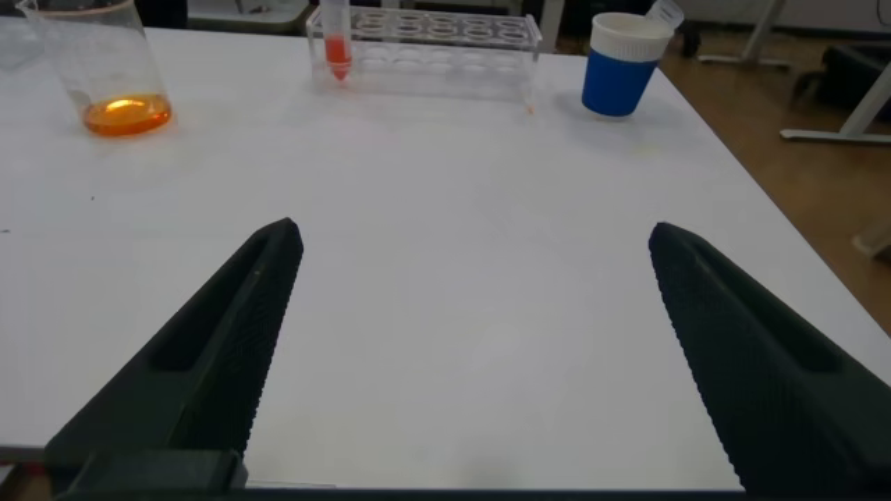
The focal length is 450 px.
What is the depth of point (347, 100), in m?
0.49
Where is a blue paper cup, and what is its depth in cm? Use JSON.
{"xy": [629, 35], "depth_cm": 42.2}
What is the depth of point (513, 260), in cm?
33.1
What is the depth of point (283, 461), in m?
0.22
